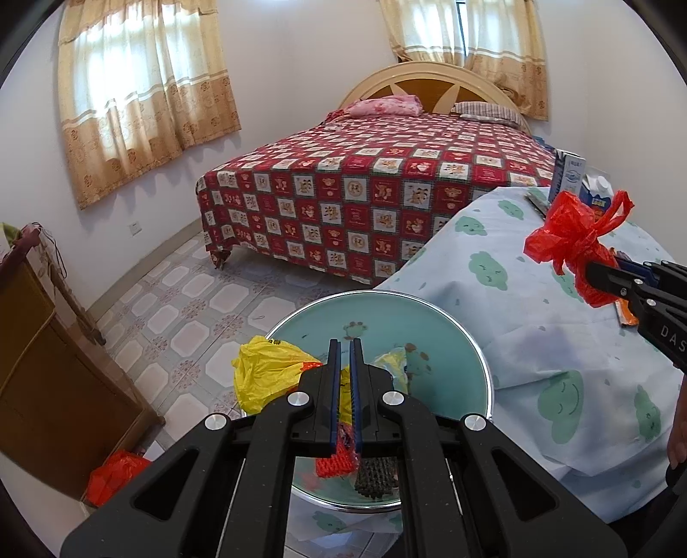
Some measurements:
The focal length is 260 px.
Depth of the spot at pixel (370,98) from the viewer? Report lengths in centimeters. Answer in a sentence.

Measured from the camera, the spot at pixel (370,98) is 218.6 cm away.

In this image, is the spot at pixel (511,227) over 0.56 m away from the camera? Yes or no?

No.

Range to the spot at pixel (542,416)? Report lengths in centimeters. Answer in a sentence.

The camera sees the spot at pixel (542,416) at a depth of 15.3 cm.

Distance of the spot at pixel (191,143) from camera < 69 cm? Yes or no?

No.

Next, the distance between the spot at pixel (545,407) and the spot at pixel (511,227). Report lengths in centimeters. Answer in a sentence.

Measured in 3D, the distance from the spot at pixel (545,407) to the spot at pixel (511,227) is 28.4 cm.

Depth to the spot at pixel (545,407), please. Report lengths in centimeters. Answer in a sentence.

The distance from the camera to the spot at pixel (545,407) is 15.3 cm.

